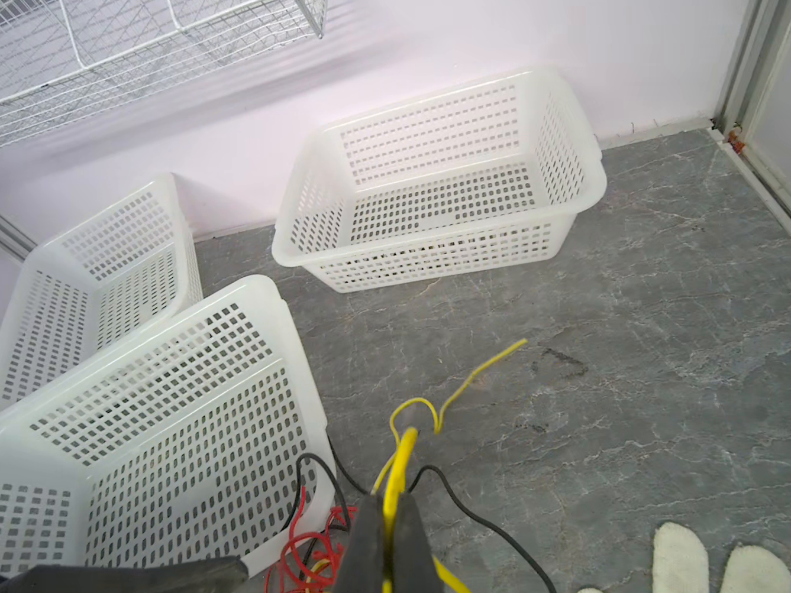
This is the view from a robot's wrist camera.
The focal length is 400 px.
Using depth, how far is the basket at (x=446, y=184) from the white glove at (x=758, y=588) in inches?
About 19.1 in
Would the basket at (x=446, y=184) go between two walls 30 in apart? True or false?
True
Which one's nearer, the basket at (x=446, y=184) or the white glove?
The white glove
